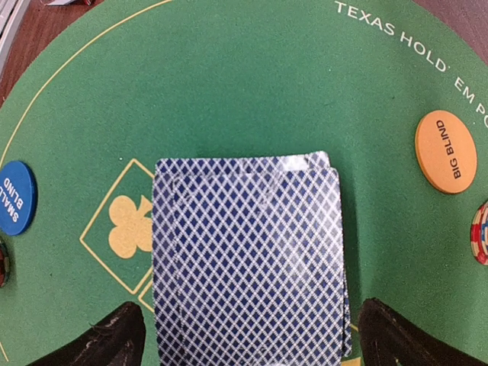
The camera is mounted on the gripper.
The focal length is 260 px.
sideways alignment to the blue button located at (x=23, y=215): left by 138 millimeters
left-right and up-down from the gripper axis to the orange button located at (x=444, y=144): right by 110 millimeters, up by 60 millimeters
the orange button located at (x=444, y=144) depth along approach from the fingertips: 52 millimeters
